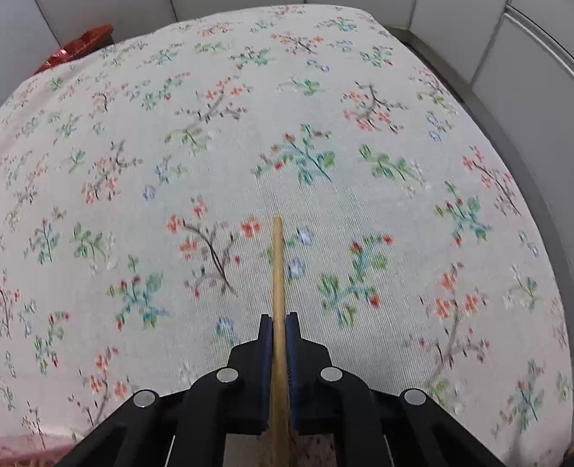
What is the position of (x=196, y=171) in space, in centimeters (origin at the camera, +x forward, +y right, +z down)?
(15.9, -5.6, -4.0)

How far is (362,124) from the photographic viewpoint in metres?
0.171

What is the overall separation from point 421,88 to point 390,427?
24.6cm

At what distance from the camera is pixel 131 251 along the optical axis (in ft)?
0.458

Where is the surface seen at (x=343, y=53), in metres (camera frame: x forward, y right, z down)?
(0.210, 0.054, -0.173)

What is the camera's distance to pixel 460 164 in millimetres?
158

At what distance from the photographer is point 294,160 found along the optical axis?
0.523 ft

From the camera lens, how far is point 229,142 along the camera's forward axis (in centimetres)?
16.7

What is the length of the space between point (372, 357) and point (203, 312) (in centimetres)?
8.7

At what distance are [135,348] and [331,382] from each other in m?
0.107

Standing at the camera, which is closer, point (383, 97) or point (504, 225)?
point (504, 225)

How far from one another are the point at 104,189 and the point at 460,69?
92.8 cm

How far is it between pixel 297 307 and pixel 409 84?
0.689 ft

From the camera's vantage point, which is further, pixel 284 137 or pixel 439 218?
pixel 284 137

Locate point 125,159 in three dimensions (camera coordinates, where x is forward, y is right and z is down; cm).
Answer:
(16.7, -11.8, -5.7)

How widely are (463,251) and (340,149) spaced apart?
98 millimetres

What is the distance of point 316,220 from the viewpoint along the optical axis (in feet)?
0.472

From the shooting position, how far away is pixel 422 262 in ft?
0.434

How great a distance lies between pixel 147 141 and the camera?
173 millimetres

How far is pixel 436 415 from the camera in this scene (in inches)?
2.12

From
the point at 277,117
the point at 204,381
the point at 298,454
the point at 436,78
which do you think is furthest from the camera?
the point at 436,78

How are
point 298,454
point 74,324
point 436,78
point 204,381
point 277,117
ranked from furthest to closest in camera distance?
point 436,78
point 277,117
point 74,324
point 298,454
point 204,381

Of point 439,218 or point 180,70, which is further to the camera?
point 180,70
